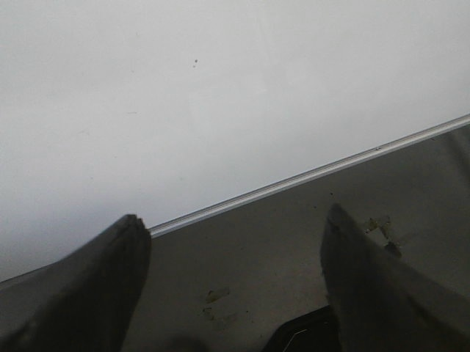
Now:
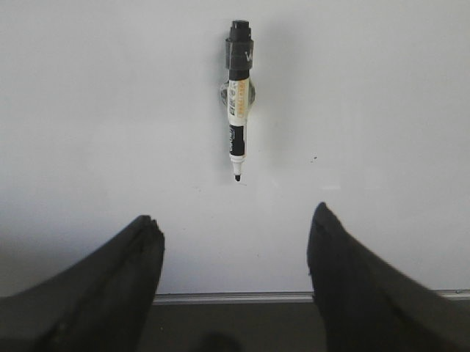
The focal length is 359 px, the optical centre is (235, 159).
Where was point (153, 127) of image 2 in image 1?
out of view
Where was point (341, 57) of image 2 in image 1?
out of view
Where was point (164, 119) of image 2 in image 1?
[5, 66]
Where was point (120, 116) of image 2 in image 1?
out of view
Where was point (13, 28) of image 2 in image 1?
out of view
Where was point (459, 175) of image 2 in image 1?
[346, 36]
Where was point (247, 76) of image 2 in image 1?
out of view
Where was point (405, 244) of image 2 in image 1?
[317, 122]
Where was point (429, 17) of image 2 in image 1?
out of view
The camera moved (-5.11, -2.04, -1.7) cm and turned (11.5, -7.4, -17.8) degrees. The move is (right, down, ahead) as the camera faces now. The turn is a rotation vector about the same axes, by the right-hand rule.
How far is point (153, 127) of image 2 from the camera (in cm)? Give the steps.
Match in image 1: out of view, so can't triangulate
Depth by eye ≈ 32.4 cm
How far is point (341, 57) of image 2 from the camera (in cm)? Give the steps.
Match in image 1: out of view, so can't triangulate
Depth by eye ≈ 29.8 cm
